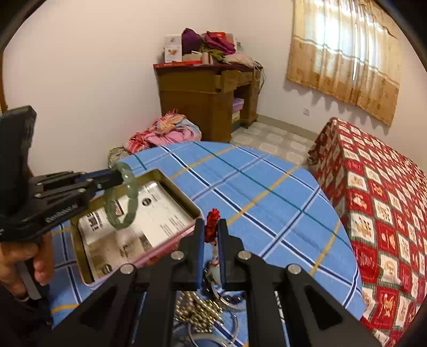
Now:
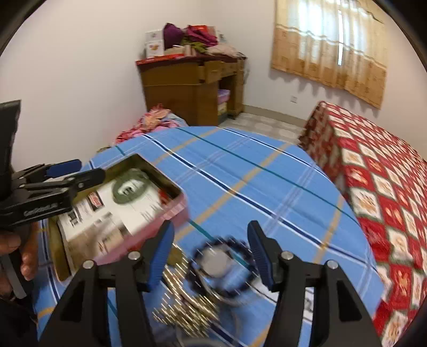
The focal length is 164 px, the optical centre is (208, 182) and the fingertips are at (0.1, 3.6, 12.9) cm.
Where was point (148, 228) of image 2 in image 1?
[167, 240]
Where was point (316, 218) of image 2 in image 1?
[313, 241]
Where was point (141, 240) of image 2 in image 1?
[163, 250]
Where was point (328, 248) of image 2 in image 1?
[319, 268]
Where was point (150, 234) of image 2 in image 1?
[171, 245]
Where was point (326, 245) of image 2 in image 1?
[317, 266]
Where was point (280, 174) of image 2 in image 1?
[285, 197]
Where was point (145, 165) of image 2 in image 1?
[164, 179]
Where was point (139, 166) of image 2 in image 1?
[158, 180]
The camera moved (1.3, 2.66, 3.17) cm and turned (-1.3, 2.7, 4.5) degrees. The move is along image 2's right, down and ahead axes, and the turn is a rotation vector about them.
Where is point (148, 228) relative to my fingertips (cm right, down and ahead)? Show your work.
Same point in image 1: (167, 240)
Lens distortion: too large to triangulate
Estimated depth: about 16.4 cm
Right of the camera: about -6.5 cm
Down from the camera: about 5.0 cm
From the fingertips = (right, down, depth) - fingertips = (-6.5, 5.0, 16.4) - (0.1, 3.6, 12.9) = (-6.6, 1.4, 3.5) cm
Between the fingers? no
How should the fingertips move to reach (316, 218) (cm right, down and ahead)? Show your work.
Same point in image 1: (313, 241)
Lens distortion: too large to triangulate
Estimated depth: about 19.6 cm
Right of the camera: about 15.8 cm
Down from the camera: about 5.3 cm
From the fingertips = (right, down, depth) - fingertips = (15.8, 5.3, 19.6) - (0.1, 3.6, 12.9) = (15.7, 1.7, 6.7) cm
Between the fingers? no
